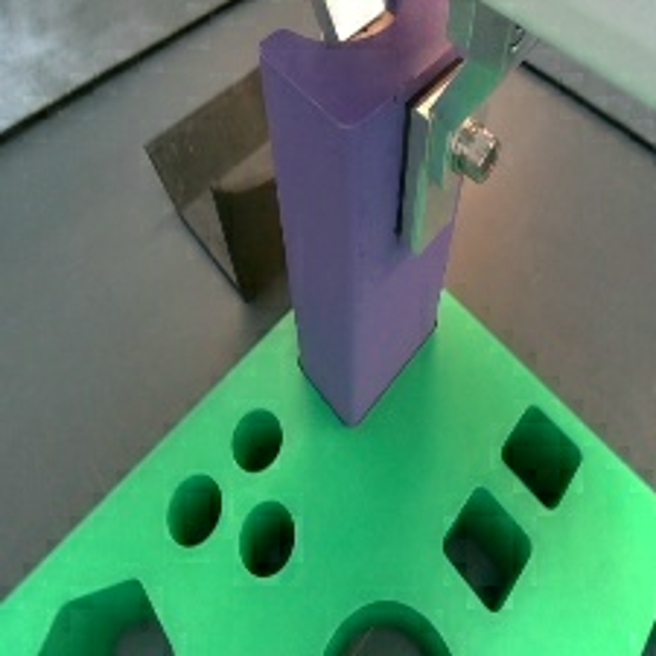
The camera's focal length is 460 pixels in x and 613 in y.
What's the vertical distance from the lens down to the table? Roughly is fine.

9 inches

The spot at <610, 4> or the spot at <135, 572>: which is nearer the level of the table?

the spot at <135, 572>

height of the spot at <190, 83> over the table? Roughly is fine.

0 inches

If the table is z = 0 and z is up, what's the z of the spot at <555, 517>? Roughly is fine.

2 inches

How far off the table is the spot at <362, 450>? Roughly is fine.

2 inches

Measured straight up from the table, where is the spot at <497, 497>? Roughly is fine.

2 inches

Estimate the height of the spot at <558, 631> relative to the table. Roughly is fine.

2 inches

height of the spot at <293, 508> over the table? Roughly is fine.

2 inches

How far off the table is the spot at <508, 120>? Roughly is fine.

0 inches

